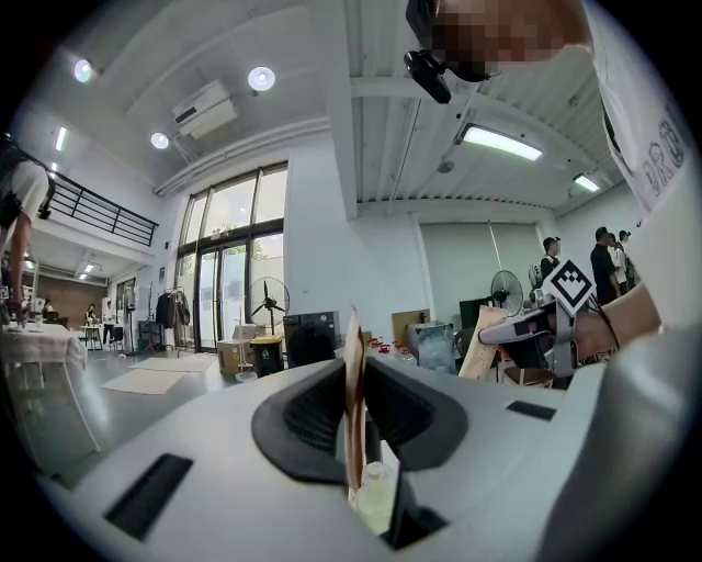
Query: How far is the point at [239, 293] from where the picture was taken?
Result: 299cm.
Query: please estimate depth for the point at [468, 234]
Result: 276cm.
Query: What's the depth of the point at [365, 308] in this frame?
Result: 253cm.
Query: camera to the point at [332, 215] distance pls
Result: 278cm.
